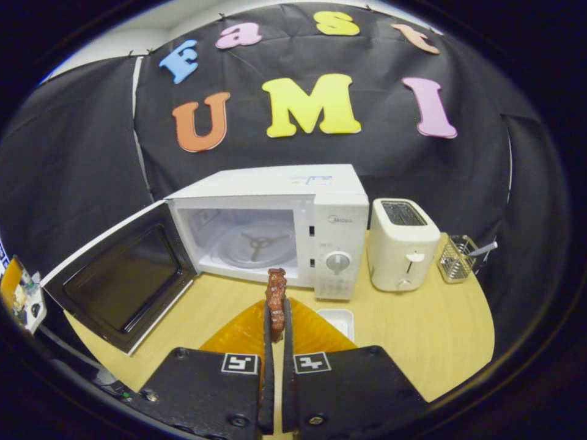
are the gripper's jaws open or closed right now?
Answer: closed on a reddish-brown item
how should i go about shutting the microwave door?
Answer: swing it gently on its hinge until it latches
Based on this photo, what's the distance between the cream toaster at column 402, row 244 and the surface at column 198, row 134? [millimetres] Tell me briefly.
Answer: Somewhere around 874 mm.
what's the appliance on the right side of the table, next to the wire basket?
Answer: a cream toaster
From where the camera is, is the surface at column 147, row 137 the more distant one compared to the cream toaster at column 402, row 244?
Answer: Yes.
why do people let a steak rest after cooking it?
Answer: so it keeps more of its juices
